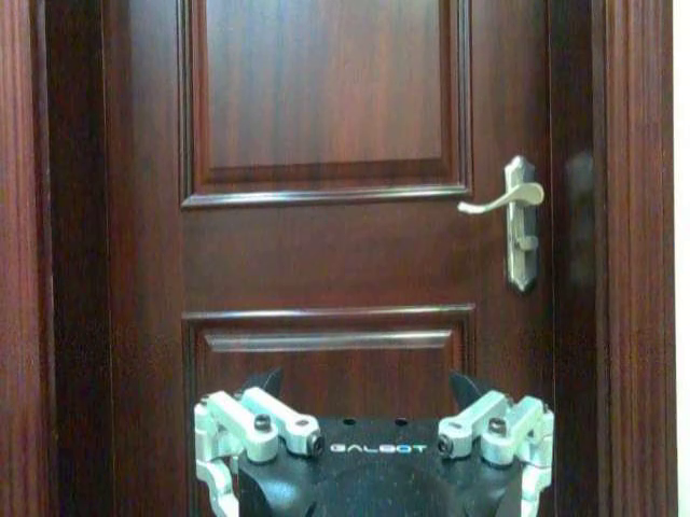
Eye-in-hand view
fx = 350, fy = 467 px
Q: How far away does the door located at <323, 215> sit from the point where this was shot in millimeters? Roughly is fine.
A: 523
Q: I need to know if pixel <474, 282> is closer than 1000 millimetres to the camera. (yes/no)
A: Yes.
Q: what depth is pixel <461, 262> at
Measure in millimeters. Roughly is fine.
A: 516
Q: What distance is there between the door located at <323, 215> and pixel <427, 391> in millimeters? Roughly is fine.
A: 249
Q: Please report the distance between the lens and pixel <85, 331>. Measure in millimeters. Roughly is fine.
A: 482
